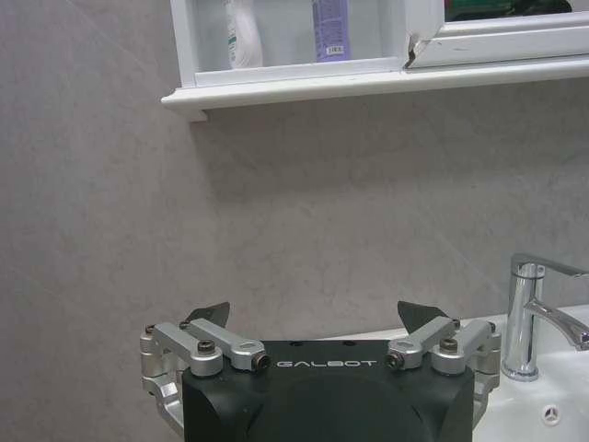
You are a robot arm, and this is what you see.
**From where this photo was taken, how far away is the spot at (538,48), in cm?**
The camera is 45.3 cm from the spot at (538,48).

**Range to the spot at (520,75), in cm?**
I'd say 45.5 cm.

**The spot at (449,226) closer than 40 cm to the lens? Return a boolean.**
False

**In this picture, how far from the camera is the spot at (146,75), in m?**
Roughly 0.536 m from the viewpoint.

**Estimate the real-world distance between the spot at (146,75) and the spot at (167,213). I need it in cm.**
Around 20.5 cm.

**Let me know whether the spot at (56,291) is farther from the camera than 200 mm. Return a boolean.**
True

